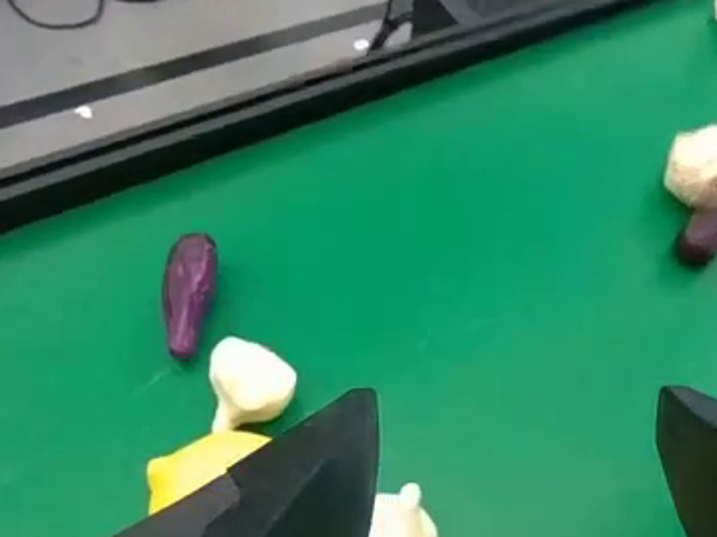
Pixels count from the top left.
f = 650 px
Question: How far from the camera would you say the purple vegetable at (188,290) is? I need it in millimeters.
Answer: 291 millimeters

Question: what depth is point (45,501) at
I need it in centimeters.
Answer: 25.2 centimeters

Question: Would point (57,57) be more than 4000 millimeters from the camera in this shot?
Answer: no

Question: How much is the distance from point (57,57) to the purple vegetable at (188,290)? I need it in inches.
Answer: 66.6 inches

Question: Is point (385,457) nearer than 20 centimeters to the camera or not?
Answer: no

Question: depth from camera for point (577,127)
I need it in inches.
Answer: 15.7 inches

